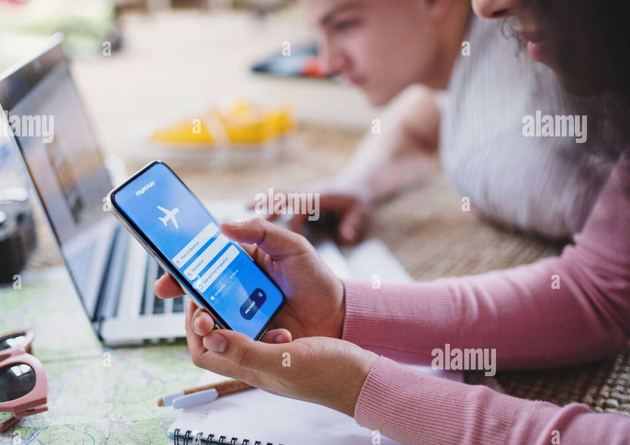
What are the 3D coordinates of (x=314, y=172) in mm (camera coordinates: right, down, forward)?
(-1, -89, 1092)

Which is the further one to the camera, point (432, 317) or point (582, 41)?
point (432, 317)

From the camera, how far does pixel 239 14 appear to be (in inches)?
119

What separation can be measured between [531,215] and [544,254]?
0.18 ft

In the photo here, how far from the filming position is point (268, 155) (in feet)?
3.65

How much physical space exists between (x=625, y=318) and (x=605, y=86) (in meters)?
0.22

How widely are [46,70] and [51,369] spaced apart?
1.03 ft

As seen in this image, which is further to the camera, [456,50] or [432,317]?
[456,50]

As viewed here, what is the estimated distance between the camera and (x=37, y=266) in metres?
0.73

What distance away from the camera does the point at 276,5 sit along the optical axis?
2788 mm

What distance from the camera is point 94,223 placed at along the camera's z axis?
0.70 m

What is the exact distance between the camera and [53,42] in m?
0.68

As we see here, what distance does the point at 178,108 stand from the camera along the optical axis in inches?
47.5

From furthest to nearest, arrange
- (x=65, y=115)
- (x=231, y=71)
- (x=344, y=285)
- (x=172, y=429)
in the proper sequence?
(x=231, y=71), (x=65, y=115), (x=344, y=285), (x=172, y=429)

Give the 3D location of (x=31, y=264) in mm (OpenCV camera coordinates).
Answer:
(-349, 51, 736)

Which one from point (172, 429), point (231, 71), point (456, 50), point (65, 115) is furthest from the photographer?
point (231, 71)

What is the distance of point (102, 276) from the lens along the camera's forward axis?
648mm

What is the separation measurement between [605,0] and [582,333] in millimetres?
290

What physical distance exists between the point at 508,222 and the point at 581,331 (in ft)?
1.02

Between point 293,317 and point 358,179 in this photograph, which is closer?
point 293,317

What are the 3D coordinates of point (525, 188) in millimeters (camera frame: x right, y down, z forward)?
(275, -45, 817)

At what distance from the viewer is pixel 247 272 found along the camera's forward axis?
0.51m

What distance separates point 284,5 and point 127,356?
230cm
